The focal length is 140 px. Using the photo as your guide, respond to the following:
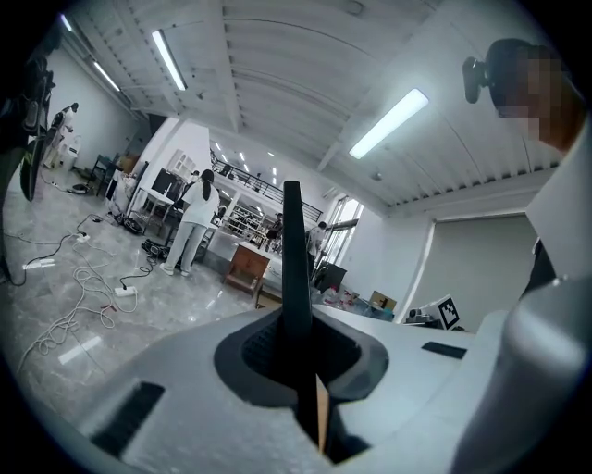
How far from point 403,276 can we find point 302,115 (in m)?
3.042

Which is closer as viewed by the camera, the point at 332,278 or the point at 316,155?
the point at 316,155

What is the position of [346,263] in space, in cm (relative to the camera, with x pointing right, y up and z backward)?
(147.0, -82.8, -384.1)

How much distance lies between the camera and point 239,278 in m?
2.405

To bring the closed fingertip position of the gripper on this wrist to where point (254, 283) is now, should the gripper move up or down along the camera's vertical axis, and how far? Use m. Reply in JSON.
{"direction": "down", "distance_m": 0.814}

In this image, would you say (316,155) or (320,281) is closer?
(316,155)

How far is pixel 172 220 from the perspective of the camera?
2.565m

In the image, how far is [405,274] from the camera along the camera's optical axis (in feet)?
6.290

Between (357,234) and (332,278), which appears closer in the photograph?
(332,278)

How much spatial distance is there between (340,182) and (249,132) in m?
2.200

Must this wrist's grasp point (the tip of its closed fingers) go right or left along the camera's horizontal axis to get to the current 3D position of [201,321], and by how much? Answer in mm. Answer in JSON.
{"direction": "left", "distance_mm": 965}

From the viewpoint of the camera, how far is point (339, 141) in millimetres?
1697

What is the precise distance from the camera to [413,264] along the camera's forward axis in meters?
1.860

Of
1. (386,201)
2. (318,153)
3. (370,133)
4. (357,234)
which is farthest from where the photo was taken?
(357,234)

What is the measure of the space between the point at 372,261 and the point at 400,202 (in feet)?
4.741

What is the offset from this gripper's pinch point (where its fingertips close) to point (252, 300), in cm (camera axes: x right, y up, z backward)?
(-71.4, -104.2, -203.3)

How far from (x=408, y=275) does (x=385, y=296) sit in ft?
1.737

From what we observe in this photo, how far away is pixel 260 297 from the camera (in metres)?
2.166

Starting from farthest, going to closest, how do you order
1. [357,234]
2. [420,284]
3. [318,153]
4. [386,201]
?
1. [357,234]
2. [386,201]
3. [318,153]
4. [420,284]

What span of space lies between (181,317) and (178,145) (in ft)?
15.277

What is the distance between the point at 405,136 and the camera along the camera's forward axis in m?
1.244

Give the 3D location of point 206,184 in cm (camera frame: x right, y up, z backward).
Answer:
(-118.3, 66.9, -162.0)

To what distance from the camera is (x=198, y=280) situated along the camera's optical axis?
1.787 m

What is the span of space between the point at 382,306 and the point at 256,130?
406.7cm

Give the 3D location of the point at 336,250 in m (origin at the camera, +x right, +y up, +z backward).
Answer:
(1.652, -0.636, -5.493)

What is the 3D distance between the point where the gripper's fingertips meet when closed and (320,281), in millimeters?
3150

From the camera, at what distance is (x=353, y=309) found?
198.8cm
